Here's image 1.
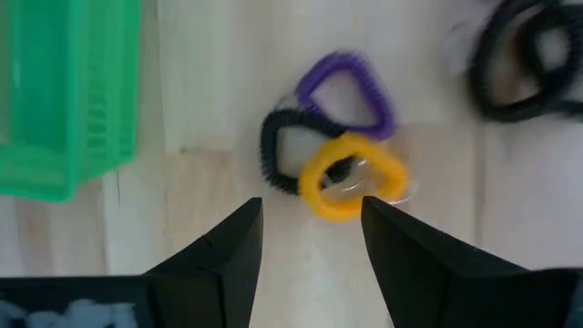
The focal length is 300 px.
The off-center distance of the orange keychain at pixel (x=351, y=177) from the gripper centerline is 0.02 m right.
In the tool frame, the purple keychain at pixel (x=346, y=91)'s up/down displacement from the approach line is 0.03 m up.
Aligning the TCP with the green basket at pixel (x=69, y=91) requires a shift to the left.
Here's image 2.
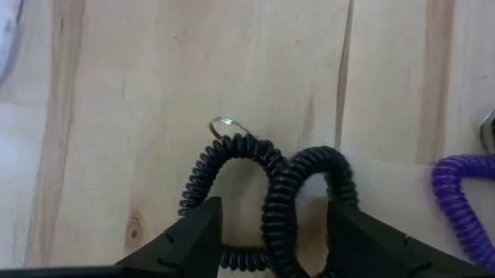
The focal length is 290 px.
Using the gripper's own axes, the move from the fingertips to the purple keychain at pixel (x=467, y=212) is 0.07 m right, 0.00 m down and 0.00 m forward.
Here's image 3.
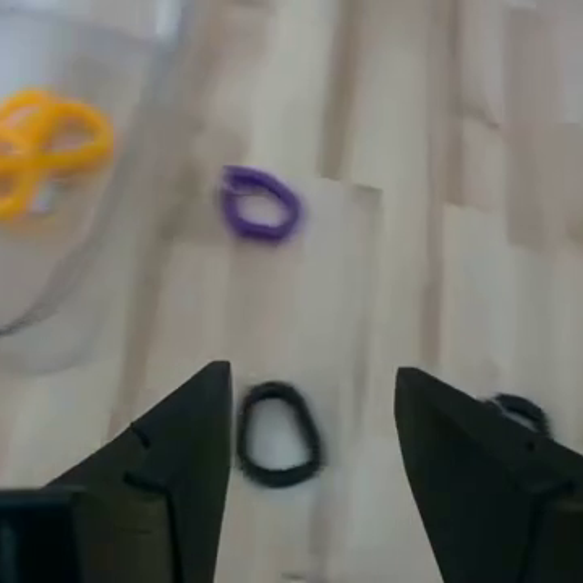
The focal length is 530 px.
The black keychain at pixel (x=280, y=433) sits 0.29 m from the camera.
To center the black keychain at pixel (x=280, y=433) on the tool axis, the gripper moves 0.01 m left and 0.12 m down.
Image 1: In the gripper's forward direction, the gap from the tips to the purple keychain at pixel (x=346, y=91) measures 0.07 m.
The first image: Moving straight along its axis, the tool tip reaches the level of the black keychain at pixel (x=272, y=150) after 0.06 m.
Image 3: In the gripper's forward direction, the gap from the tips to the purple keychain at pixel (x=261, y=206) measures 0.25 m.
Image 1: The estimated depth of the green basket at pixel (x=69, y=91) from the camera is 0.13 m.
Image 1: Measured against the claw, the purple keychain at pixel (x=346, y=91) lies right.
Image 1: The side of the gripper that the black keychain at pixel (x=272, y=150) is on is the left.
